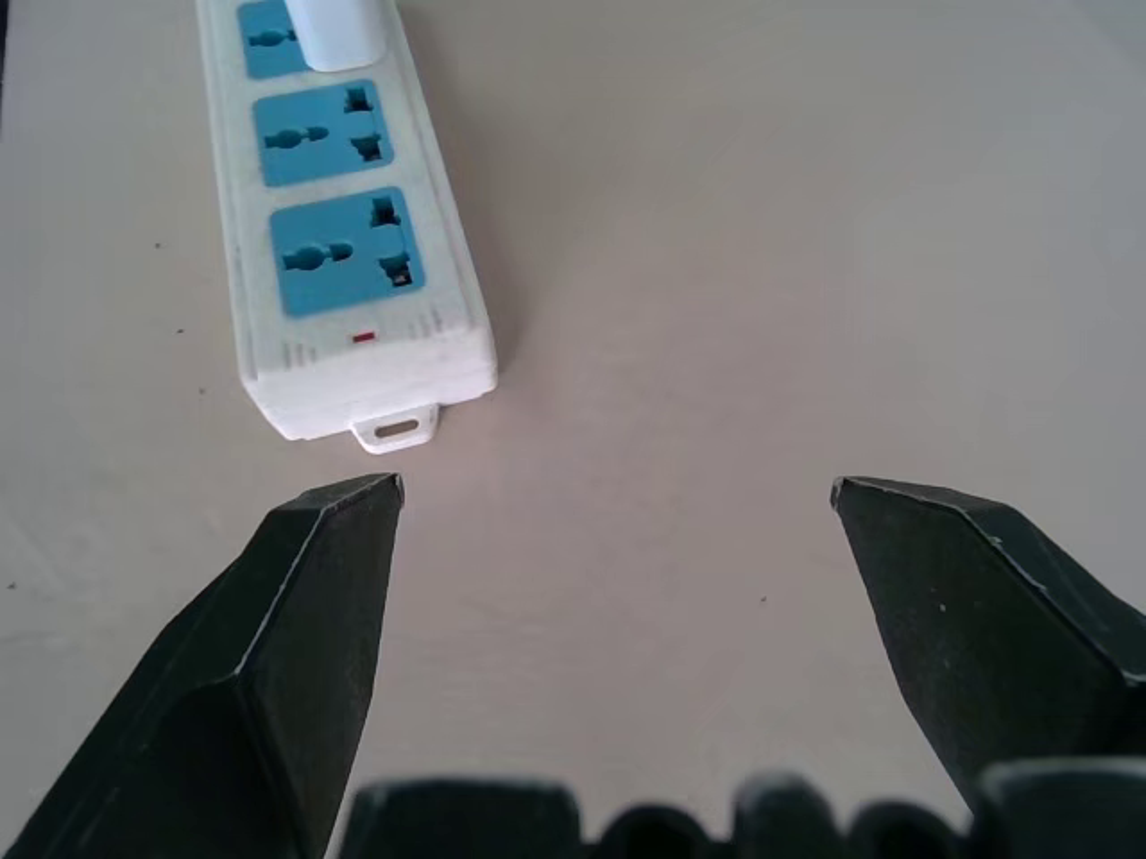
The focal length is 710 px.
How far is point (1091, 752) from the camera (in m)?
0.060
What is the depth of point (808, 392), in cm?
20.0
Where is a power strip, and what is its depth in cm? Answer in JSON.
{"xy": [360, 317], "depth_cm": 16.3}
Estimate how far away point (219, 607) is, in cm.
6.5
